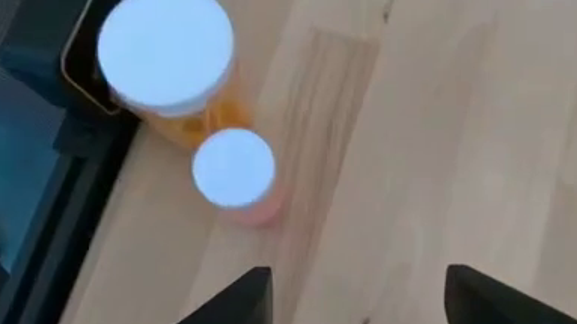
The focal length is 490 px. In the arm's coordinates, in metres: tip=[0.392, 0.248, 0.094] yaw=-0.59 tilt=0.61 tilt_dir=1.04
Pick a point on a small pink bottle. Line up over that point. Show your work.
Small pink bottle: at (237, 175)
Going straight down, the gripper lands at: (356, 306)
Gap right in the picture ≈ -0.039 m
Gap up in the picture ≈ 0.039 m
Picture right, in the arm's axes = (cos(yaw), sin(yaw)) = (cos(-0.59), sin(-0.59)) = (0.831, -0.556)
Picture up, in the arm's axes = (-sin(yaw), cos(yaw)) = (0.556, 0.831)
Move = gap right × picture right + gap up × picture up = -0.039 × (0.831, -0.556) + 0.039 × (0.556, 0.831) = (-0.011, 0.054) m
New position = tip + move = (0.392, 0.248) + (-0.011, 0.054) = (0.381, 0.302) m
Distance to move = √((-0.011)² + 0.054²) = 0.055 m
Already lined up (within 0.02 m)? 0.055 ≥ 0.02, so no
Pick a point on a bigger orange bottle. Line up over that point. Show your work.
Bigger orange bottle: at (169, 65)
Going straight down, the gripper lands at: (356, 306)
Gap right in the picture ≈ -0.062 m
Gap up in the picture ≈ 0.075 m
Picture right, in the arm's axes = (cos(yaw), sin(yaw)) = (cos(-0.59), sin(-0.59)) = (0.831, -0.556)
Picture up, in the arm's axes = (-sin(yaw), cos(yaw)) = (0.556, 0.831)
Move = gap right × picture right + gap up × picture up = -0.062 × (0.831, -0.556) + 0.075 × (0.556, 0.831) = (-0.010, 0.097) m
New position = tip + move = (0.392, 0.248) + (-0.010, 0.097) = (0.382, 0.345) m
Distance to move = √((-0.010)² + 0.097²) = 0.098 m
Already lined up (within 0.02 m)? 0.098 ≥ 0.02, so no
